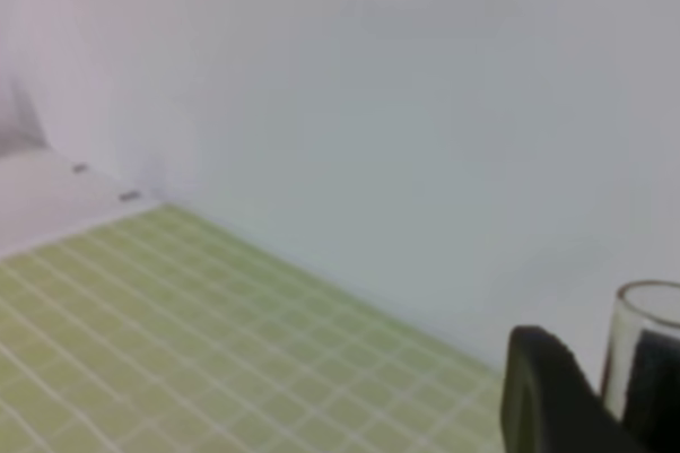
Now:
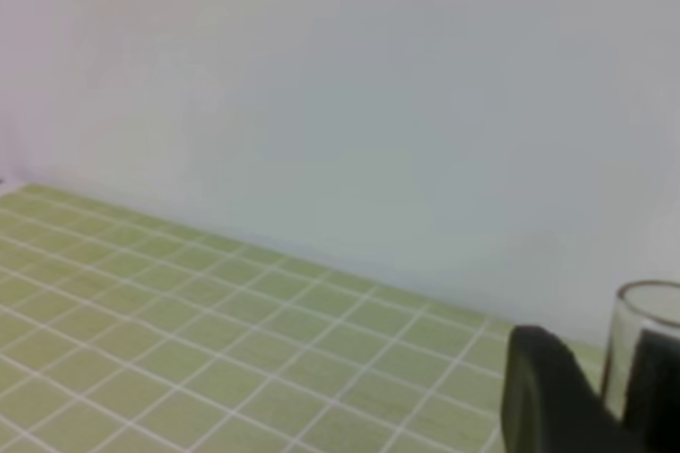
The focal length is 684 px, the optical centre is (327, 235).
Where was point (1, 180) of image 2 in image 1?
[139, 193]
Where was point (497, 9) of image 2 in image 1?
[526, 174]
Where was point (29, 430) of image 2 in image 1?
[186, 397]
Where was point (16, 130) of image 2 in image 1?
[162, 164]
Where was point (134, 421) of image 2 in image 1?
[252, 402]
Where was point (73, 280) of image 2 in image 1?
[205, 293]
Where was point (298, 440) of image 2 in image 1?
[355, 432]
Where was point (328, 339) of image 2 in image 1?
[379, 367]
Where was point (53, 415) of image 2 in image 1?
[201, 389]
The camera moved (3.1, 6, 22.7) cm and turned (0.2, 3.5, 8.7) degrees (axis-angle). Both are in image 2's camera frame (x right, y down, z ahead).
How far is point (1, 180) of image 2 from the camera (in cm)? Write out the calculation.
In image 1: (139, 193)
Lens distortion: small
Without the rotation = (139, 193) rotated by (-0.2, -3.5, -8.7) degrees = (89, 227)
Parallax in x = 89 - 1 = 88 px
Pixels from centre = 89 - 327 = -238 px
Depth = (focal length · move right - pixels from centre · move ahead) / parallax = (684 · 3.1 - (-238) · 22.7) / 88 = (2120.4 - (-5402.6)) / 88 = 7523 / 88 = 85.5 cm
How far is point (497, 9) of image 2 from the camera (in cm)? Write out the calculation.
In image 1: (526, 174)
Lens distortion: small
Without the rotation = (526, 174) rotated by (-0.2, -3.5, -8.7) degrees = (470, 152)
Parallax in y = 152 - 9 = 143 px
Pixels from centre = 152 - 235 = -83 px
Depth = (focal length · move down - pixels from centre · move ahead) / parallax = (684 · 6 - (-83) · 22.7) / 143 = (4104 - (-1884.1)) / 143 = 5988.1 / 143 = 41.9 cm
